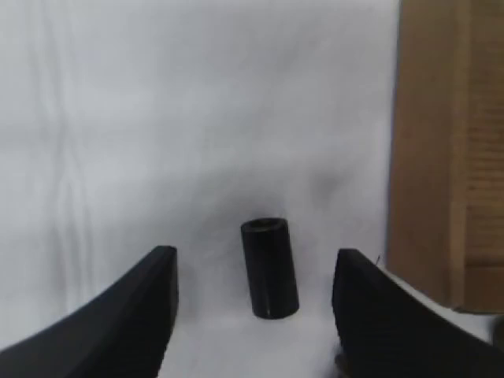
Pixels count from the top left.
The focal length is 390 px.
* **object width the sleeve:** 19 mm.
* **the sleeve z distance from camera:** 147 mm.
* **estimated 3D distance, the cardboard box seen at (x=429, y=157) to the sleeve seen at (x=269, y=268):** 70 mm.
* **the sleeve length estimate:** 38 mm.
* **the cardboard box camera depth:** 135 mm.
